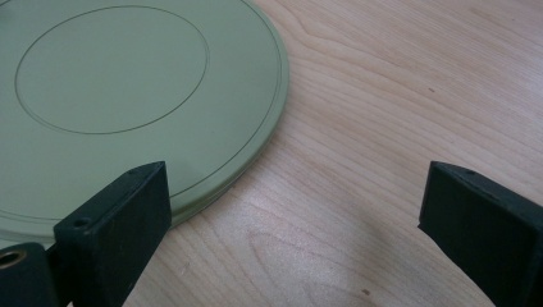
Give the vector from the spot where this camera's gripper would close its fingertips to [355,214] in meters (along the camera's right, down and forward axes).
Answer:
(0.027, 0.019, 0.005)

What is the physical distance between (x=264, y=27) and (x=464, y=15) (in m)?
0.151

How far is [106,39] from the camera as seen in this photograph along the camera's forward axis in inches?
4.99

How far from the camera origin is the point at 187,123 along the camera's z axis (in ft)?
0.391

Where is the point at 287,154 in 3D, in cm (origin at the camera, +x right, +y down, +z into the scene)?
(0.8, 0.0, 12.9)

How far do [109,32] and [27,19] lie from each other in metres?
0.041

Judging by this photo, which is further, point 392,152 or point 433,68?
point 433,68

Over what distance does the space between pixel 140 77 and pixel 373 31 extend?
14.4 centimetres

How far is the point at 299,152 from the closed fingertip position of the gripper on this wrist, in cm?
2.0

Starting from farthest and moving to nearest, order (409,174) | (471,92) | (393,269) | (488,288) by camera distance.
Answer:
(471,92), (409,174), (393,269), (488,288)

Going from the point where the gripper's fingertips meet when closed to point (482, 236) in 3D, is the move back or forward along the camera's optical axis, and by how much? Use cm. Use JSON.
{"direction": "back", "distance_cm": 4.6}

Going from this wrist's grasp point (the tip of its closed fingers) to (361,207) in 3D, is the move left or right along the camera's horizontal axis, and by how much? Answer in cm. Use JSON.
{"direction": "right", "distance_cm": 3.0}

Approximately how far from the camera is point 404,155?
0.134 meters

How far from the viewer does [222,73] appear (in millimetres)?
132

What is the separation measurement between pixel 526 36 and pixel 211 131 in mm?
221

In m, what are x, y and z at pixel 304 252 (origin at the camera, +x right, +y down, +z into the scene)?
(0.013, 0.039, 0.108)

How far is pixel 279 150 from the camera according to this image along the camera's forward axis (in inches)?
5.12

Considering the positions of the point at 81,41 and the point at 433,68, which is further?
the point at 433,68

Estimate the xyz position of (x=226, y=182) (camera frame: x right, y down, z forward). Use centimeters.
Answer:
(-1.8, 1.2, 11.1)

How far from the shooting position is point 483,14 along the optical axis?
19.7 cm

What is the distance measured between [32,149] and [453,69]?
8.59 inches

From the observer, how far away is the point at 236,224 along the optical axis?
0.367ft

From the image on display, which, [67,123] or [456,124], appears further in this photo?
[456,124]

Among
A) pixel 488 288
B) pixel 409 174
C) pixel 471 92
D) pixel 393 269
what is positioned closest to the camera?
pixel 488 288

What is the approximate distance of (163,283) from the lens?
10.0 cm

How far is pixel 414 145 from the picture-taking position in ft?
0.451
